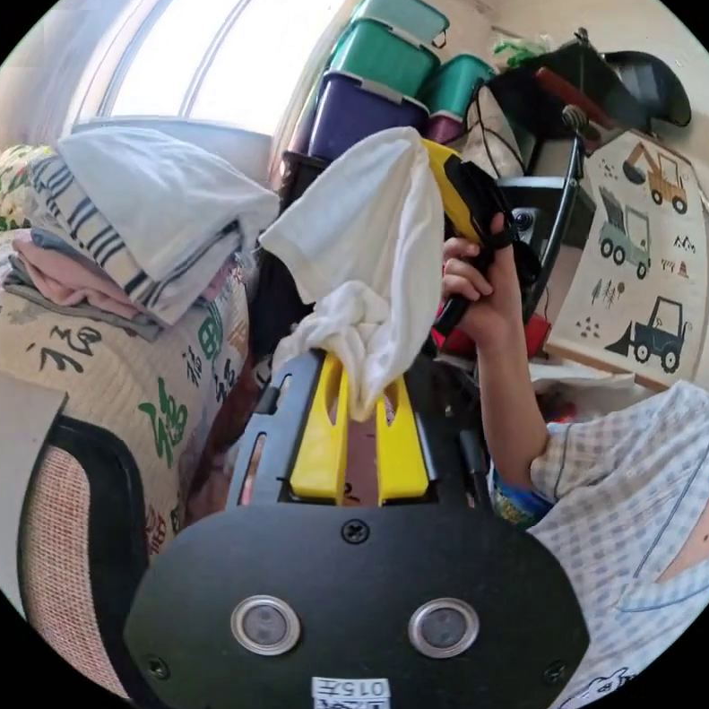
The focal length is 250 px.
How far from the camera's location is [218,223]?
345mm

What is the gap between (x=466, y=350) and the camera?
0.652m

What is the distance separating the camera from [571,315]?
19.57 inches

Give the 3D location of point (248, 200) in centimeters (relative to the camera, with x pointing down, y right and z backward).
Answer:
(-27.6, -19.6, -38.1)

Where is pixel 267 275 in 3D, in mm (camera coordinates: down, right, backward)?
(-331, -374, -1002)

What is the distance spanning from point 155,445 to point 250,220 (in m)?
0.420

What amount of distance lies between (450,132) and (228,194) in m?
0.801

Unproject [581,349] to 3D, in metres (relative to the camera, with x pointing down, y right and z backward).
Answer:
(-0.001, 0.587, -0.491)

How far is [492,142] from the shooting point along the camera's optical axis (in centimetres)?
56.1

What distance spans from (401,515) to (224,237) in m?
0.495

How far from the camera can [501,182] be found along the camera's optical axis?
500mm

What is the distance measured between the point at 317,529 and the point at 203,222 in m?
0.430

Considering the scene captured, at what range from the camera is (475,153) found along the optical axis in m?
0.611

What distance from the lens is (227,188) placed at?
35.5cm

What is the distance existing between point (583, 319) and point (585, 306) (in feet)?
0.108

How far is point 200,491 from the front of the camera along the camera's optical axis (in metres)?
0.471

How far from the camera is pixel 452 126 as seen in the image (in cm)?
60.6
